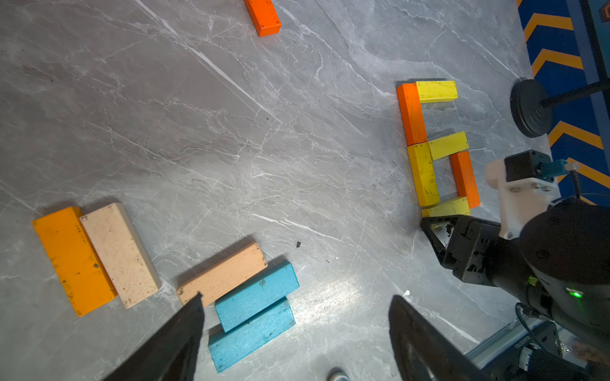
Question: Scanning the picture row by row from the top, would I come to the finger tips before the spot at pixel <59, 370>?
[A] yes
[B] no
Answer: [A]

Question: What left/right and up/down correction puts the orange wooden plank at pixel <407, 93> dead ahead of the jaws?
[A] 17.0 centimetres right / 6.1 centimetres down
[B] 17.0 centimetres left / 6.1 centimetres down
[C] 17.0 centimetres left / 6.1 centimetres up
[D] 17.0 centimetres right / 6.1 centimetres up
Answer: [D]

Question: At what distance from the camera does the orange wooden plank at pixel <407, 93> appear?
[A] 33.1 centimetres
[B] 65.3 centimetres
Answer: [A]

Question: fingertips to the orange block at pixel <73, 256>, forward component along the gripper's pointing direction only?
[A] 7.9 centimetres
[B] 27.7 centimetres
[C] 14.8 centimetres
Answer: [A]

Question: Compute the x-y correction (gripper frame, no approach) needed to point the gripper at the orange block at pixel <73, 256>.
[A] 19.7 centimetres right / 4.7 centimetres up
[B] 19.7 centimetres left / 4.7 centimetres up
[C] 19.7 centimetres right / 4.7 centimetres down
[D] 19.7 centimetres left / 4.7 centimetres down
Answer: [D]

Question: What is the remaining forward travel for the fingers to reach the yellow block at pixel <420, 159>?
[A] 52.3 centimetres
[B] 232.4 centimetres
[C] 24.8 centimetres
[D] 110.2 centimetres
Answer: [C]

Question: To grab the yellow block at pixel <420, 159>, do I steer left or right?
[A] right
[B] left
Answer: [A]

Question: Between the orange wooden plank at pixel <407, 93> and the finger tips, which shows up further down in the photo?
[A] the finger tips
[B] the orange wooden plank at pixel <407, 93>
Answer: [A]

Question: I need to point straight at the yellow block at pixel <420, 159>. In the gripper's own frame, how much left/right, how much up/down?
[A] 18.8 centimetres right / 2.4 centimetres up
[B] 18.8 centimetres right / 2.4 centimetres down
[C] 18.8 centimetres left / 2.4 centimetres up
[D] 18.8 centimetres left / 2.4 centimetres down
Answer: [B]

